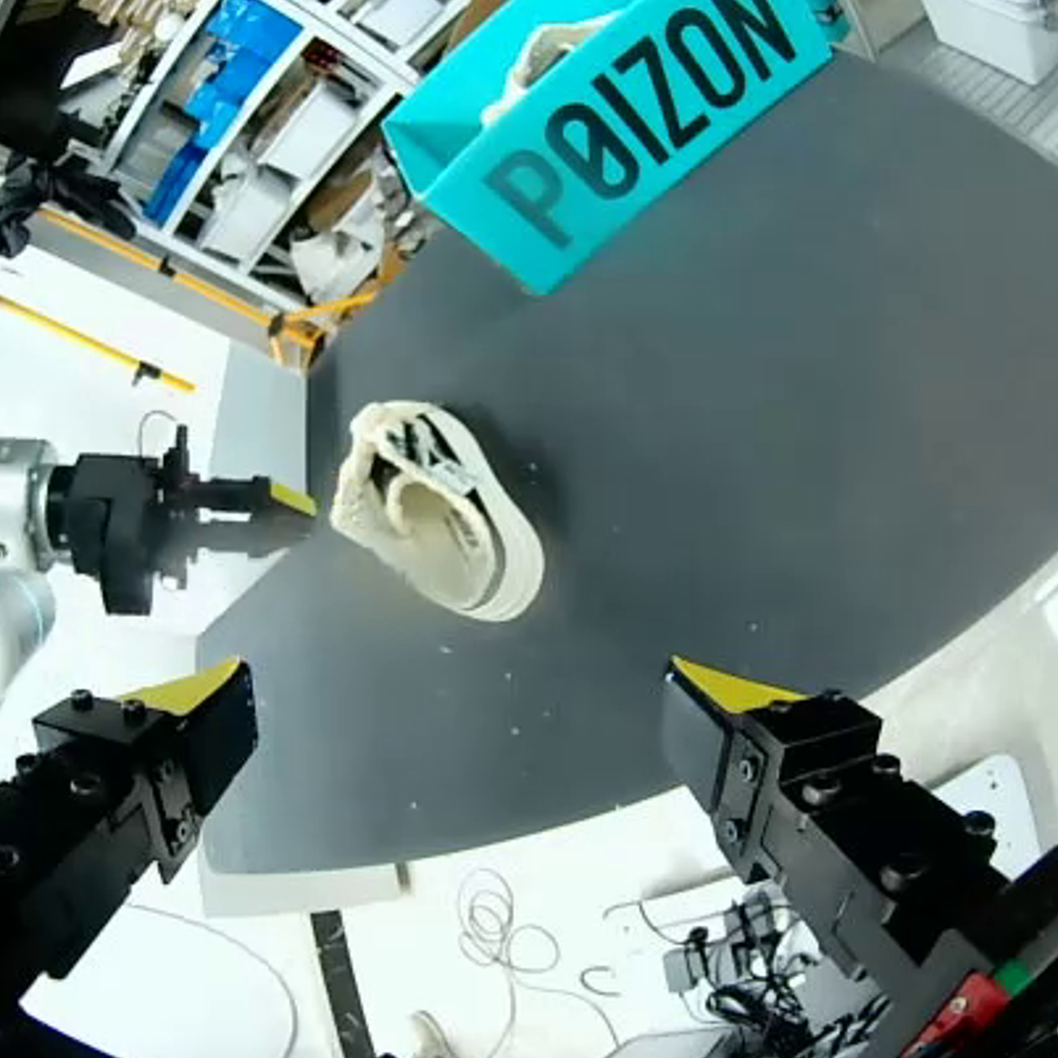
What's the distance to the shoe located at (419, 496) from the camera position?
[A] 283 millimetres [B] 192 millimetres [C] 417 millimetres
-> C
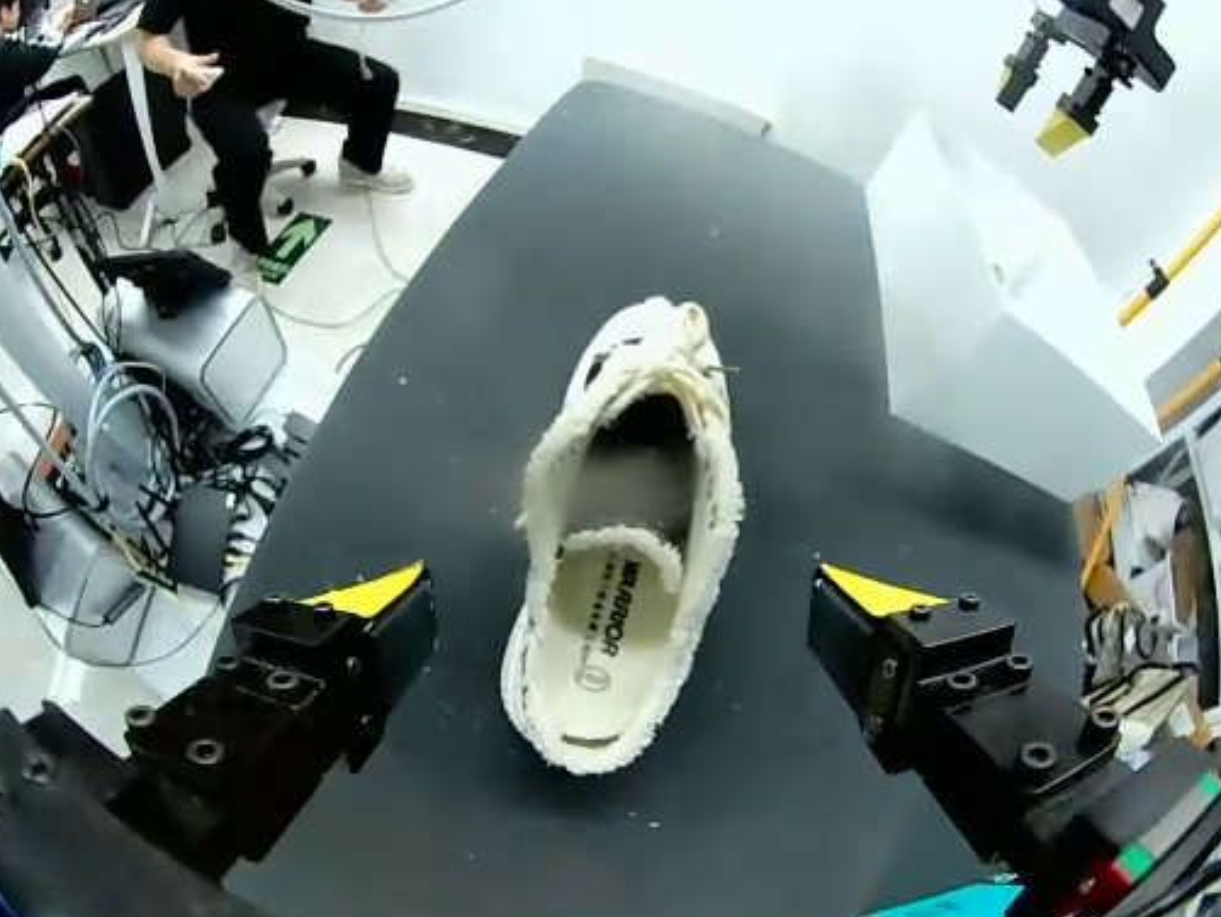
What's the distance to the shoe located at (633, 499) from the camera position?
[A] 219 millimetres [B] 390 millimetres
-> A
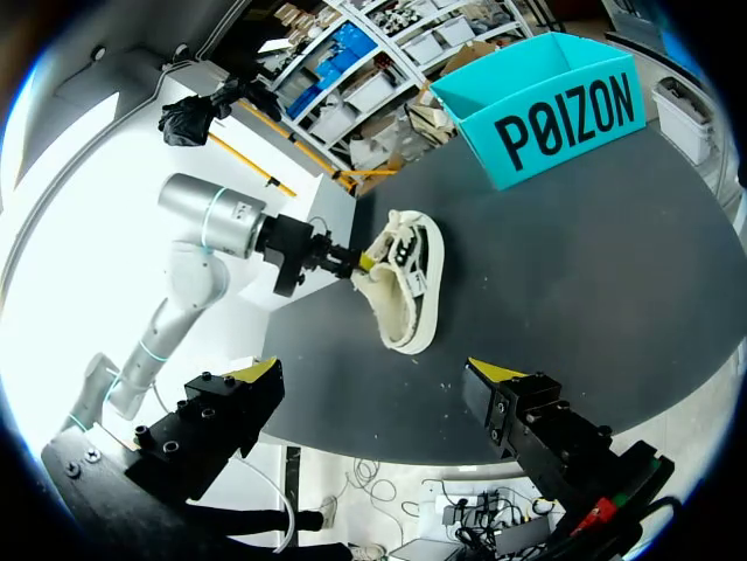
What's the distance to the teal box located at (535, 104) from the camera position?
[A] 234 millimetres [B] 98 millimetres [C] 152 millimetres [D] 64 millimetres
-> A
